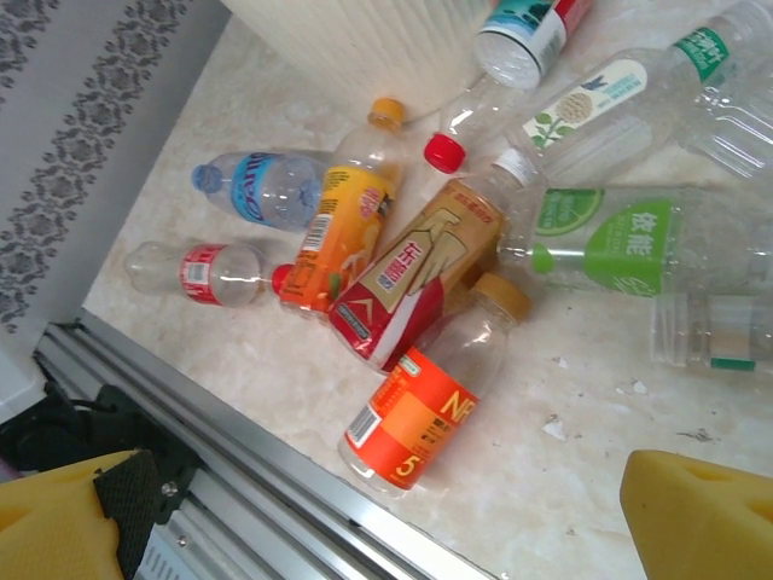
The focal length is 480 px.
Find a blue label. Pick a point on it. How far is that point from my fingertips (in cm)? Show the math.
Where the fingertips would meet: pixel (389, 474), depth ~ 9.3 cm
Blue label: pixel (248, 175), depth ~ 43.9 cm
Ahead = object depth - fingertip depth = 43.9 - 9.3 = 34.6 cm
Right of the fingertips ~ -12.9 cm
Down from the fingertips ~ -14.6 cm
Distance = sqrt(ahead**2 + right**2 + down**2) = sqrt(34.6**2 + (-12.9)**2 + (-14.6)**2) = 39.7 cm
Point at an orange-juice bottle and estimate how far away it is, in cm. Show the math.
Position in the image: (364, 178)
Opposite edges: (323, 197), (383, 220)
Size in pixels = sqrt((383 - 323)**2 + (220 - 197)**2) = 64 px
True size ~ 5.3 cm
Distance = focal length * true size / size in pixels = 480 * 5.3 / 64 = 39.8 cm
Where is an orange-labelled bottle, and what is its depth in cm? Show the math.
Position in the image: (406, 423)
Opposite edges: (363, 479), (514, 285)
Size in pixels = sqrt((514 - 363)**2 + (479 - 285)**2) = 246 px
True size ~ 15.6 cm
Distance = focal length * true size / size in pixels = 480 * 15.6 / 246 = 30.4 cm
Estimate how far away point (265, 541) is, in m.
0.388
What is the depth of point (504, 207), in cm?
32.2
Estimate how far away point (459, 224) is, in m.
0.318
